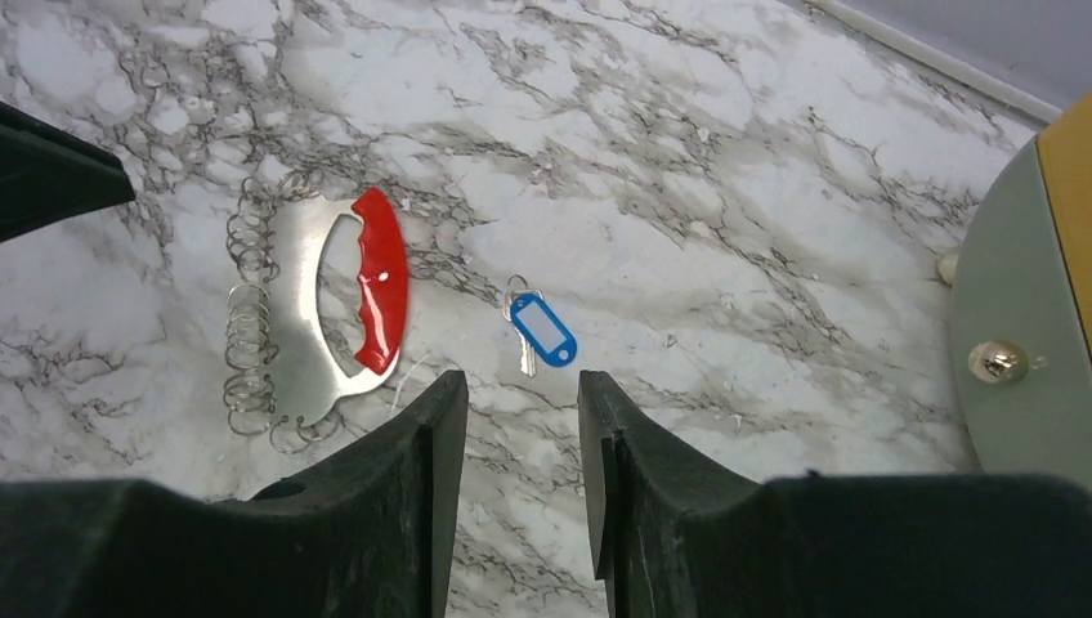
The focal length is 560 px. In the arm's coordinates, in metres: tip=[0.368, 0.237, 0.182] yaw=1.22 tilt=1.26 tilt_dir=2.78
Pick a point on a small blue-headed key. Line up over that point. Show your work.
Small blue-headed key: at (536, 322)
Going straight down, the gripper lands at: (522, 461)
Offset right in the image ≈ 0.007 m
Offset up in the image ≈ 0.079 m
Image right, in the arm's axes = (cos(yaw), sin(yaw)) = (cos(1.22), sin(1.22)) = (0.344, 0.939)
Image up, in the arm's axes = (-sin(yaw), cos(yaw)) = (-0.939, 0.344)
Move = offset right × image right + offset up × image up = 0.007 × (0.344, 0.939) + 0.079 × (-0.939, 0.344) = (-0.072, 0.034) m
New position = tip + move = (0.368, 0.237) + (-0.072, 0.034) = (0.296, 0.271) m
Distance to move = √((-0.072)² + 0.034²) = 0.080 m
Lined up already (within 0.02 m)? 0.080 ≥ 0.02, so no
